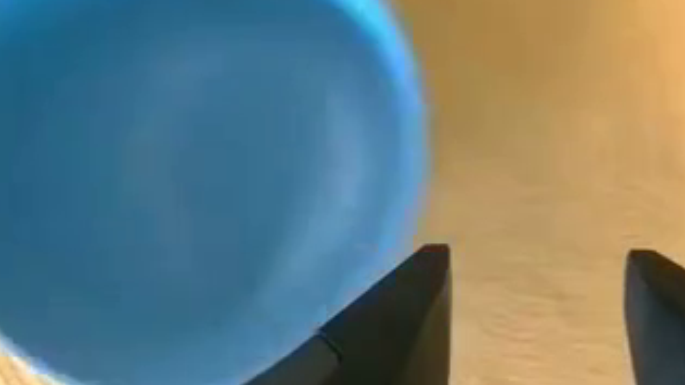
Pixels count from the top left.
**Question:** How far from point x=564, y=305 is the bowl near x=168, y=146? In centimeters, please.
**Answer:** About 15.3 centimeters

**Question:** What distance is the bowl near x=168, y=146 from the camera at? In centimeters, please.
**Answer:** About 26.9 centimeters

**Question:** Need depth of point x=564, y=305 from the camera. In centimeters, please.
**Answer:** About 24.3 centimeters

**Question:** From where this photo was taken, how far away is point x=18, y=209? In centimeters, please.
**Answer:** About 24.5 centimeters

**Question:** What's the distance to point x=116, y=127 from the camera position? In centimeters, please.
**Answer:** About 26.7 centimeters

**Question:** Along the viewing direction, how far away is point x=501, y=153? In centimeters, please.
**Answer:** About 25.0 centimeters

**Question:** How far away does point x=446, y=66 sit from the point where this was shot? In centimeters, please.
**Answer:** About 25.6 centimeters

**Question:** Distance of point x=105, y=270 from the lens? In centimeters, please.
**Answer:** About 25.6 centimeters

